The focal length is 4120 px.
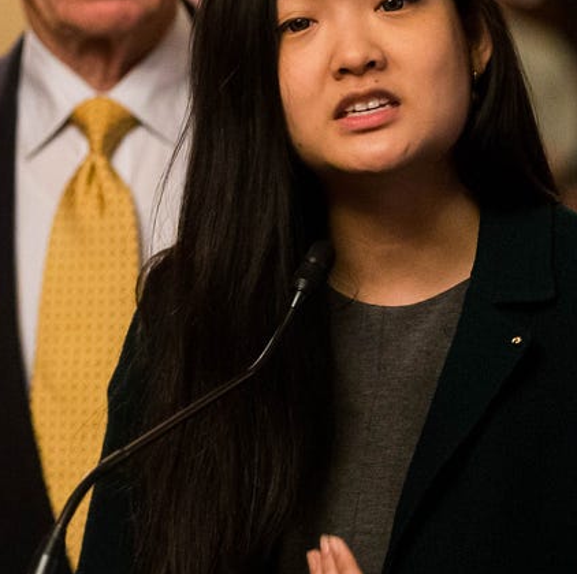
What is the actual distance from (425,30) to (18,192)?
2.08 metres

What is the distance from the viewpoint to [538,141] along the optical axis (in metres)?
3.66

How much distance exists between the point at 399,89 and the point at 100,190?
6.19ft

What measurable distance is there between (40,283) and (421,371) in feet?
5.94

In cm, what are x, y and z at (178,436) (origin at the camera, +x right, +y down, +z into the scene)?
(-10, 13, 360)

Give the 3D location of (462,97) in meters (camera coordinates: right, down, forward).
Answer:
(0.15, -0.16, 3.48)

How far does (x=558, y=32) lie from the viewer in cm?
1126

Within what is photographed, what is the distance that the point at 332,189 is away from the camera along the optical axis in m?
3.69

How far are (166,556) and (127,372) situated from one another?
0.32m

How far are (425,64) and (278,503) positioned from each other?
0.39 meters

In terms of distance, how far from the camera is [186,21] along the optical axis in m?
5.55

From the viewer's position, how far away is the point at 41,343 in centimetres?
521

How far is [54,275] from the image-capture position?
206 inches

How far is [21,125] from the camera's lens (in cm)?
553

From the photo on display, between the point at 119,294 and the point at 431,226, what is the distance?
1.57 m

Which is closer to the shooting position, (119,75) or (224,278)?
(224,278)

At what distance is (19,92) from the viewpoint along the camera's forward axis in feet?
18.4

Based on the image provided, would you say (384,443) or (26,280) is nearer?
(384,443)

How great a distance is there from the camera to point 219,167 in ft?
12.3

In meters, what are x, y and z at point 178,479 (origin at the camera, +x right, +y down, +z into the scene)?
(-0.09, 0.17, 3.55)
